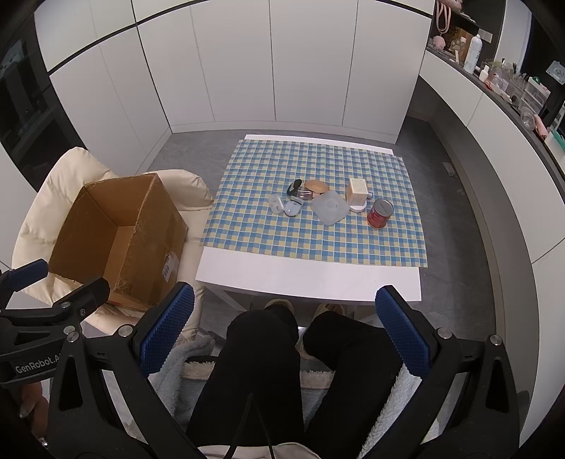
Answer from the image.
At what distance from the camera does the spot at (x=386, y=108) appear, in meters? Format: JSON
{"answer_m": 1.183}
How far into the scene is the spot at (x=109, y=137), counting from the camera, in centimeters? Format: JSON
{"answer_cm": 89.9}
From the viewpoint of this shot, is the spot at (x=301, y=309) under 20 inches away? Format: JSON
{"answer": false}
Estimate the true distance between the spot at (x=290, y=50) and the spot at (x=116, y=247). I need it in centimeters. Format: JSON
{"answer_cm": 127.8}
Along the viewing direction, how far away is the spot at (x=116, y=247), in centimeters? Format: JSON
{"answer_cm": 54.4}
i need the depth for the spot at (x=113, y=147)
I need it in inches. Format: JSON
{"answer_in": 37.7}
